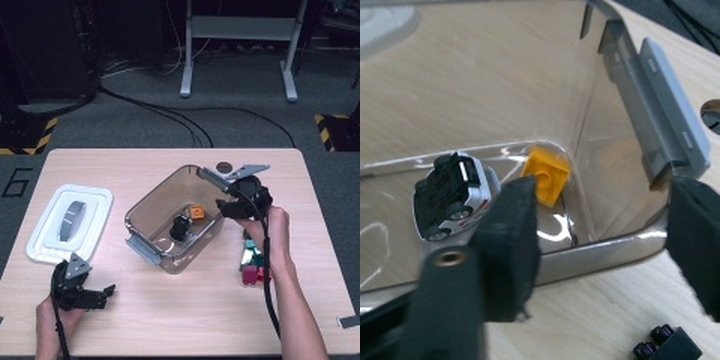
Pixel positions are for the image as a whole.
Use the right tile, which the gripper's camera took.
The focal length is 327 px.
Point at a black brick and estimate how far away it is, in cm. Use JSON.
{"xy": [667, 345], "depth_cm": 19.3}
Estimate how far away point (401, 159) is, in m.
0.268
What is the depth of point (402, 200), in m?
0.253
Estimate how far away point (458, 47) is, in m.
0.336
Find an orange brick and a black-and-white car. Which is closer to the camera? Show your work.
Orange brick: at (548, 174), depth ≈ 24.0 cm
Black-and-white car: at (448, 195), depth ≈ 20.7 cm
Depths: 20.7 < 24.0
Closer to the camera: black-and-white car
